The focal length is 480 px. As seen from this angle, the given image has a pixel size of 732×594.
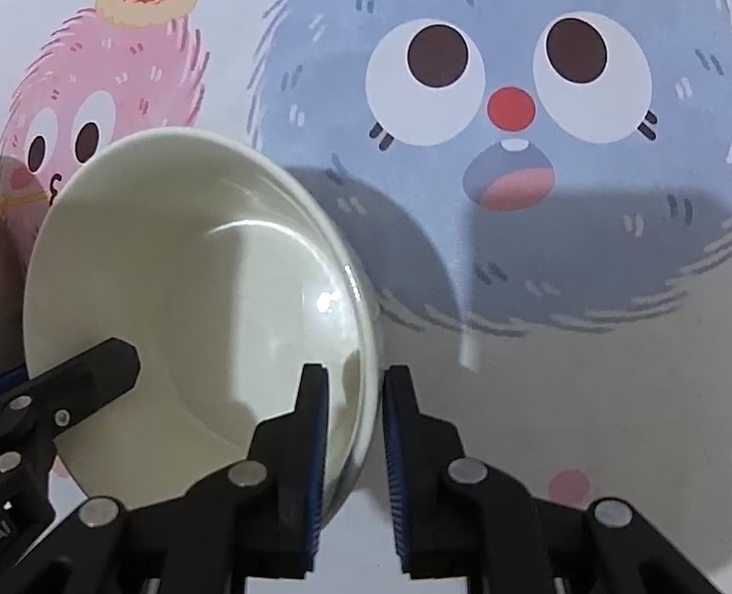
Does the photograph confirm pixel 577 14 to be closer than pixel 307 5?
Yes

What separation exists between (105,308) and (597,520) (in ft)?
0.50

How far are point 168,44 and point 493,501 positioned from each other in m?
0.20

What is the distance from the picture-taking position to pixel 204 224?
152mm

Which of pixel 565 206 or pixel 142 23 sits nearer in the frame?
pixel 565 206

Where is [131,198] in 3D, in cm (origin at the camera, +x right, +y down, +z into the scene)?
(-7.0, -2.9, 13.0)

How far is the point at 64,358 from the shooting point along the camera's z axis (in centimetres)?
13.7

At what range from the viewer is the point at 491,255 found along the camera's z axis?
141 mm

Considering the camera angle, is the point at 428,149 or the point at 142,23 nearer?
the point at 428,149

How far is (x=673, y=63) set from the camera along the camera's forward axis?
118 mm

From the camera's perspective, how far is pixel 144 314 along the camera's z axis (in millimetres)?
159

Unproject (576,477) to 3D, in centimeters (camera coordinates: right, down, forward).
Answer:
(6.7, 5.8, 13.5)

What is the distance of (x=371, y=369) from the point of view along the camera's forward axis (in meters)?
0.10

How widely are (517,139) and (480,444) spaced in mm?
95

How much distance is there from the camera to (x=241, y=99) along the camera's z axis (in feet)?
0.54

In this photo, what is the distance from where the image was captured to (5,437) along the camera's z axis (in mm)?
96

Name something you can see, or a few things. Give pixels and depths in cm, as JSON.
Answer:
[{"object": "white bowl", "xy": [198, 282], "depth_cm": 15.9}]

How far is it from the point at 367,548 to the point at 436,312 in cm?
9.0
